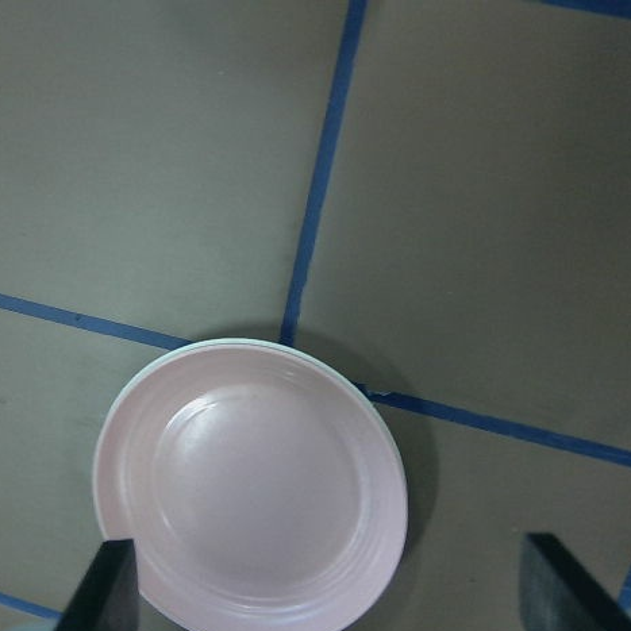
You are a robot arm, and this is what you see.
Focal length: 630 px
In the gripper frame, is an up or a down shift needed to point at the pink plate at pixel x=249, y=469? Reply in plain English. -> It's down in the gripper's frame.
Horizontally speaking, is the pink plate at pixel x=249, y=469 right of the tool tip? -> No
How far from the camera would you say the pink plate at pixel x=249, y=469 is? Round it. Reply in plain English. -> Its depth is about 16 in.
